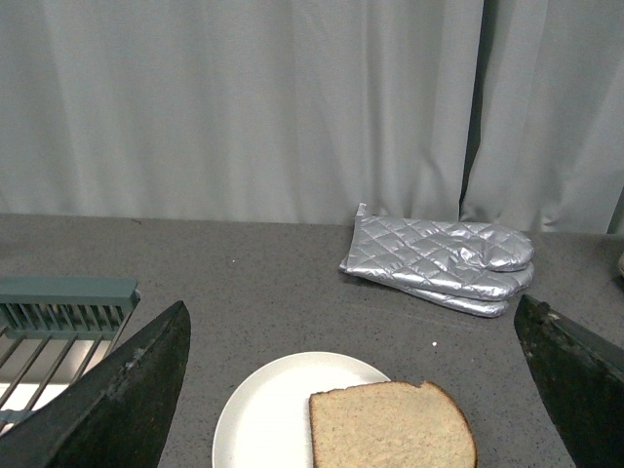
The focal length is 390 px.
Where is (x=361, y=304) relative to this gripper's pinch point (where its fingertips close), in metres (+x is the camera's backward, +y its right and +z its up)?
(-0.403, 0.054, -0.065)

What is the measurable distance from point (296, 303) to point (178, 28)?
40.0 cm

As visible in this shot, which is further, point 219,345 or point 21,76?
point 21,76

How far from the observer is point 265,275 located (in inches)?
21.53

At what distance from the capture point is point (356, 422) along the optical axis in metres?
0.35

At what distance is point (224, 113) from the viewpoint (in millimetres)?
576

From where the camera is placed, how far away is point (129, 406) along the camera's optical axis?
7.2cm

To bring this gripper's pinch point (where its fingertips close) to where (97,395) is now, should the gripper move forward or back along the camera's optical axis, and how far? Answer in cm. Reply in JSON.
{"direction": "back", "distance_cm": 3.5}

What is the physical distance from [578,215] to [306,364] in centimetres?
53.7

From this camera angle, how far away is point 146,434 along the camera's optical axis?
7.9 centimetres

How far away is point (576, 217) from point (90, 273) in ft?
2.52

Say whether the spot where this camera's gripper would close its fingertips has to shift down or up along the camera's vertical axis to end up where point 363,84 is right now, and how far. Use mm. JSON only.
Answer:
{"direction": "up", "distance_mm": 237}

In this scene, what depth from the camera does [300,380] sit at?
0.41 meters

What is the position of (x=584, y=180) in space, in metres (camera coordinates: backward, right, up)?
(-0.606, 0.429, 0.093)

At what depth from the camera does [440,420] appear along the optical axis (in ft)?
1.12

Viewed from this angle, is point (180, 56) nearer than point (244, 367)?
No

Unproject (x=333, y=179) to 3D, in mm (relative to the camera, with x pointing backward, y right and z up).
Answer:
(-624, 36, 96)

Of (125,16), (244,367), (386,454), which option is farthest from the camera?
(125,16)

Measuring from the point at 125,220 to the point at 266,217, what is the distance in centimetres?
24.1

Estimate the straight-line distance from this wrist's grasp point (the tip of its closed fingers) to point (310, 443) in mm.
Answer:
302

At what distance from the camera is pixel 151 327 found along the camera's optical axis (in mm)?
85

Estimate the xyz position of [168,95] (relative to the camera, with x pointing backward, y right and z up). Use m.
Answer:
(-0.565, -0.210, 0.212)

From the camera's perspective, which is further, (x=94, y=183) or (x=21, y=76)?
(x=94, y=183)

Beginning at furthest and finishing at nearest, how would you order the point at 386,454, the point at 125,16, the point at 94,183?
the point at 94,183, the point at 125,16, the point at 386,454

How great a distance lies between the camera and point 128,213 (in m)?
0.68

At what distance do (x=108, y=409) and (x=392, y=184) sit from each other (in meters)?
0.59

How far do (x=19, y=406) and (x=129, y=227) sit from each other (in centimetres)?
30.9
